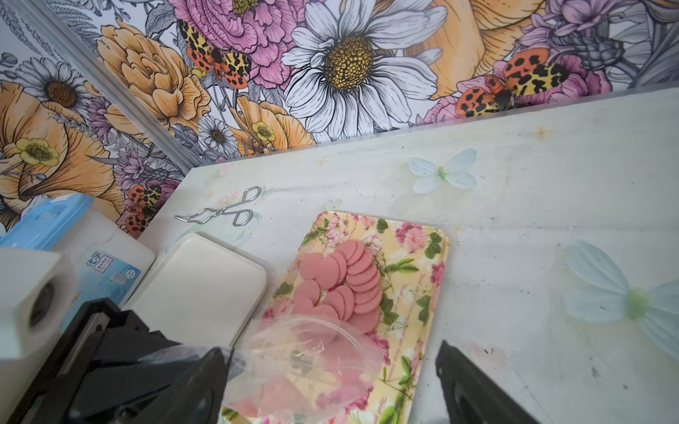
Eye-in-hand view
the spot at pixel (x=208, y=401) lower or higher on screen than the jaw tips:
lower
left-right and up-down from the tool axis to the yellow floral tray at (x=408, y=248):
103 millimeters to the right, then 90 millimeters down
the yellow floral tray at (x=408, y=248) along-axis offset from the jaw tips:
218 millimeters
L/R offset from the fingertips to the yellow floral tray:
103 millimeters to the right
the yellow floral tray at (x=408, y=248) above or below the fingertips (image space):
above
